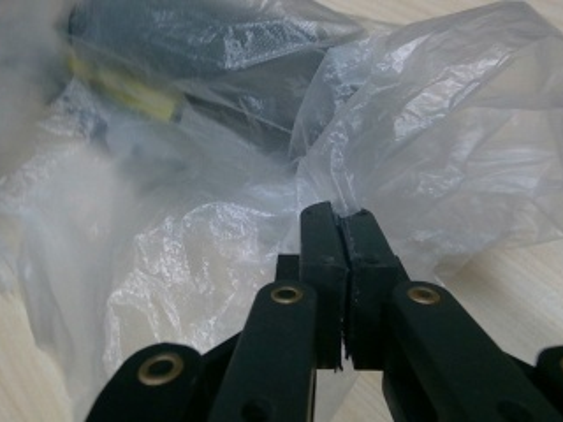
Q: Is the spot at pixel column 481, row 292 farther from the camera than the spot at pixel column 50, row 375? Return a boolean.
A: False
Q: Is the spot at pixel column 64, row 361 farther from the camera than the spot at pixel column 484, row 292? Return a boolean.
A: True
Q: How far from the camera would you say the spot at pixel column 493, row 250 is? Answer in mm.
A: 170 millimeters
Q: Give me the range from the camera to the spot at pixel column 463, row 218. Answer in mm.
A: 155 millimeters
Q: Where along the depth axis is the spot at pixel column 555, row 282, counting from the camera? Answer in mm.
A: 159 millimeters
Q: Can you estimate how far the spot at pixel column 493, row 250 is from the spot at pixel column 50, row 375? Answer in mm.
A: 227 millimeters
